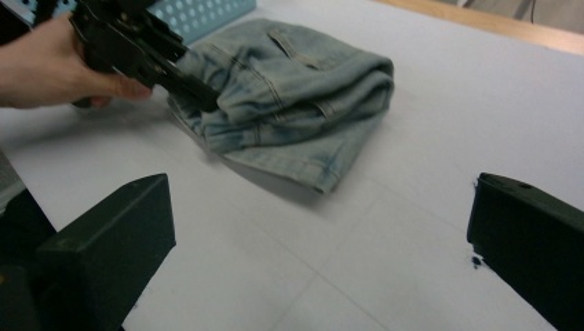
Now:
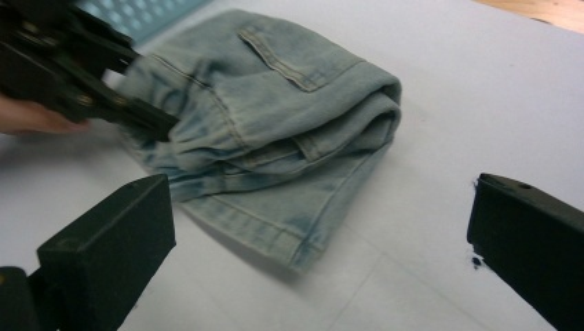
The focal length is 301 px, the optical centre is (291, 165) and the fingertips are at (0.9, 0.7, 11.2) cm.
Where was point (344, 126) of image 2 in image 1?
[352, 92]
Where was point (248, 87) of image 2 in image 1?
[278, 64]
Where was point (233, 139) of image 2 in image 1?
[272, 95]
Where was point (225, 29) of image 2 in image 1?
[257, 29]
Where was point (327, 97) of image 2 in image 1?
[338, 71]
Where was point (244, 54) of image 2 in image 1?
[273, 47]
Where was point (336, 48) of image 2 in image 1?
[342, 44]
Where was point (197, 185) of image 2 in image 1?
[238, 137]
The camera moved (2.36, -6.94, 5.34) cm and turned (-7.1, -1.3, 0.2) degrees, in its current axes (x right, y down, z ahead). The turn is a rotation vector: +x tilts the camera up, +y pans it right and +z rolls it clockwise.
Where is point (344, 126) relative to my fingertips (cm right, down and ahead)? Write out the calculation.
Same point in image 1: (352, 92)
Lens distortion: small
With the camera's turn undone = (352, 92) rotated by (7.1, 1.3, -0.2) degrees = (361, 50)
Parallax in y = 50 - 126 = -76 px
Pixels from centre = 50 - 165 = -115 px
Depth = (focal length * move down - pixels from centre * move ahead) / parallax = (301 * (-6.94) - (-115) * 5.34) / (-76) = (-2088.94 - (-614.1)) / (-76) = -1474.84 / (-76) = 19.4 cm
Right of the camera = (x - centre x) * depth / focal length = (344 - 291) * 19.4 / 301 = 3.4 cm
Down from the camera = (y - centre y) * depth / focal length = (126 - 165) * 19.4 / 301 = -2.5 cm
From the fingertips = (right, down, depth) - fingertips = (3.4, -2.5, 19.4) - (0.9, 0.7, 11.2) = (2.5, -3.2, 8.2) cm
Between the fingers? no
